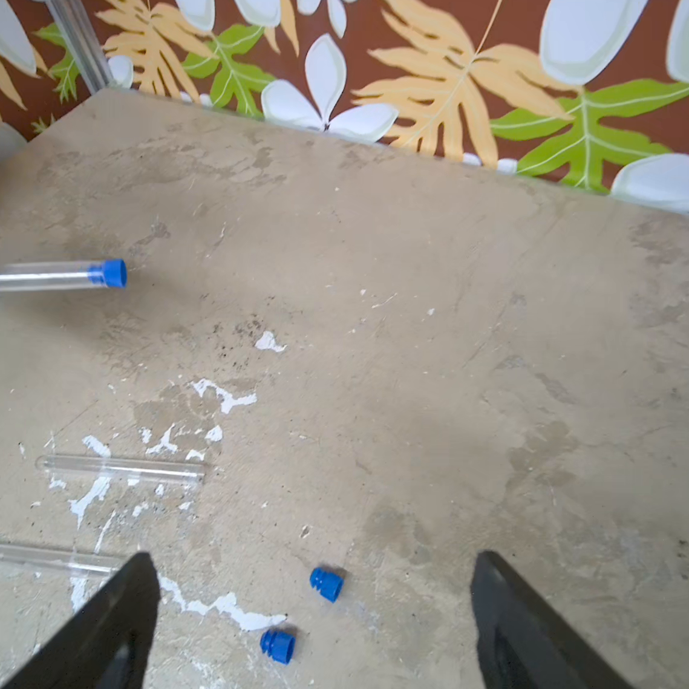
### how far left or right do the fingers have to go to be in line with the blue stopper at [275, 641]
left 2.5 cm

### Relative to where the hand is now, is the test tube at [110, 467] left or right?
left

### Which way, up or down in the wrist camera picture, should the jaws move so they point straight at the blue stopper at [275, 641]?
down

### How far to go forward till I'm level with the test tube at [110, 467]?
20.1 cm

### How much further along its pointing direction must the tool tip go to reach the level of the blue stopper at [275, 641]?
9.1 cm

